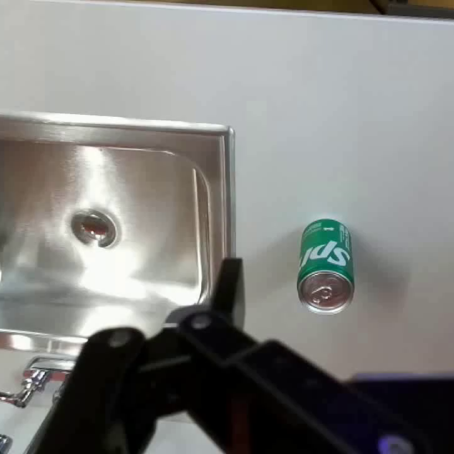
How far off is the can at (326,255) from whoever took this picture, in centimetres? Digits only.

47.8

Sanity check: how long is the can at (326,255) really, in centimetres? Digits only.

10.6

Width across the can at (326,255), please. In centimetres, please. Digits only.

5.8

